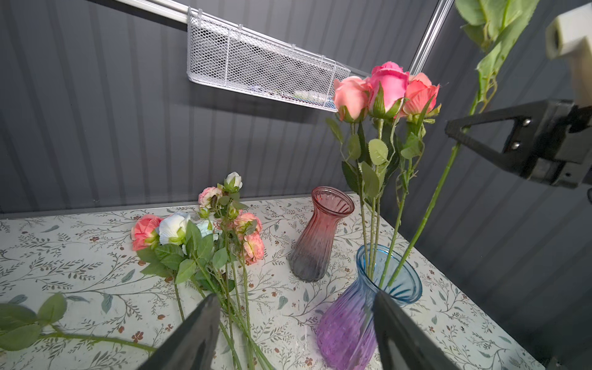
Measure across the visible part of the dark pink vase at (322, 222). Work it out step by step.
Physical size ≈ 22.7 cm
Edges: (298, 277), (338, 189)
Size in the image = √((338 - 298)² + (277 - 189)²) = 97 px
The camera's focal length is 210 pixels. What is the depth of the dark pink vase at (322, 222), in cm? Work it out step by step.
Distance from the camera = focal length × physical size / size in the image = 210 × 22.7 / 97 = 49.1 cm
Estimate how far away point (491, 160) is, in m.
0.223
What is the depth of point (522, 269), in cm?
57.2
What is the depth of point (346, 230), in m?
0.744
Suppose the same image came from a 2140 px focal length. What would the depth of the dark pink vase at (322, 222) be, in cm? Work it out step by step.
Distance from the camera = focal length × physical size / size in the image = 2140 × 22.7 / 97 = 500.8 cm
